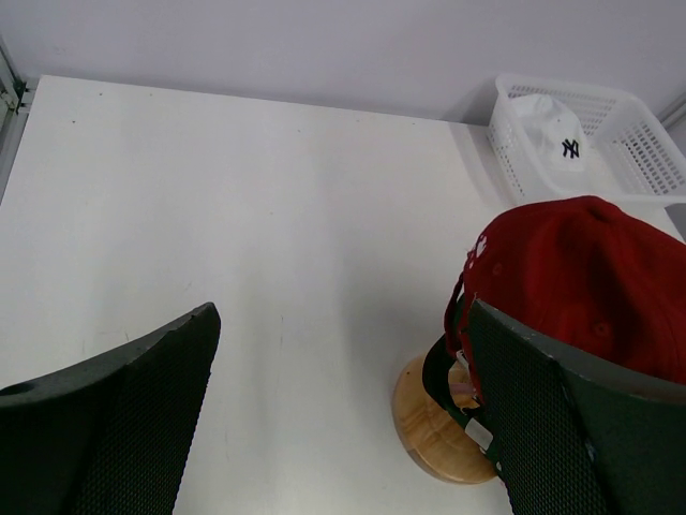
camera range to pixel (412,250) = 58.5 cm
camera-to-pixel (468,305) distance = 31.4 cm
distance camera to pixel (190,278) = 47.8 cm
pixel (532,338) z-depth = 10.5 cm
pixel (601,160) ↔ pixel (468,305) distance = 72.8 cm
